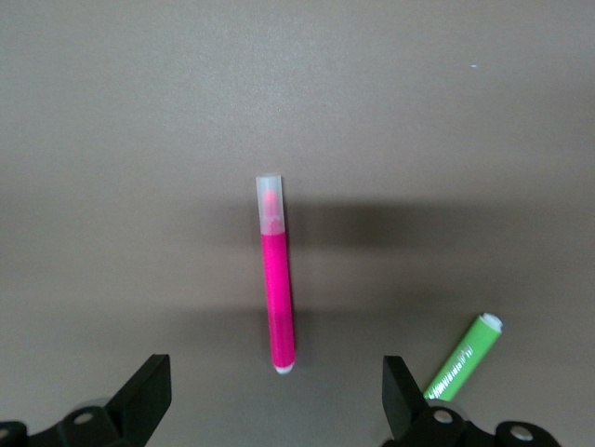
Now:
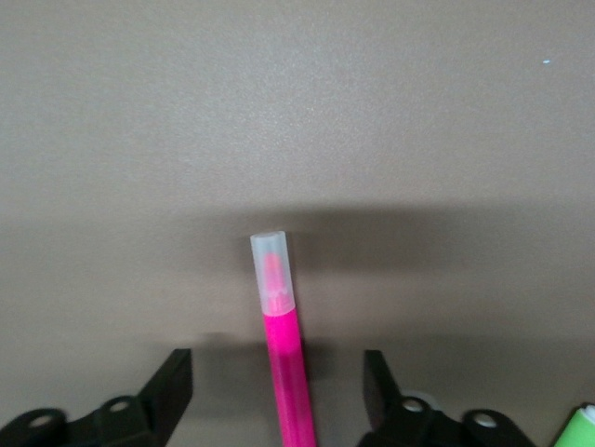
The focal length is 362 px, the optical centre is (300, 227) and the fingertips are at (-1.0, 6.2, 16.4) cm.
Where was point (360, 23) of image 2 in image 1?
[345, 27]
